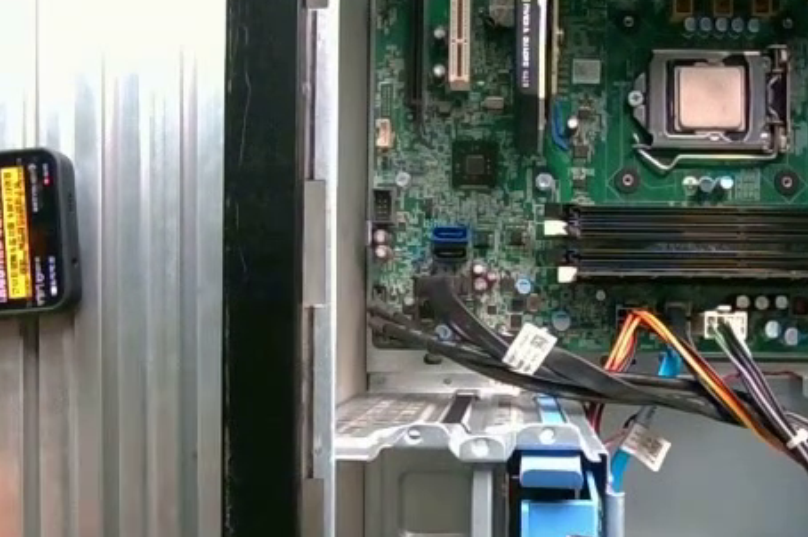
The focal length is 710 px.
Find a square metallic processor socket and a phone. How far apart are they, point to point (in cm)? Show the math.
Square metallic processor socket: pixel (709, 91), depth ≈ 32.4 cm
Phone: pixel (8, 212), depth ≈ 33.4 cm
Offset in the image plane ≈ 33.8 cm
Depth offset = 33.4 − 32.4 = 1.0 cm
Distance = √(offset in the image plane² + depth offset²) = √(33.8² + 1.0²) = 33.8 cm
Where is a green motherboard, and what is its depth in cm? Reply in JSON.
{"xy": [634, 79], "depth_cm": 32.9}
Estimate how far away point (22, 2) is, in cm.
34.8
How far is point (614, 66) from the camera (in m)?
0.33
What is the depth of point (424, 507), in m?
0.34
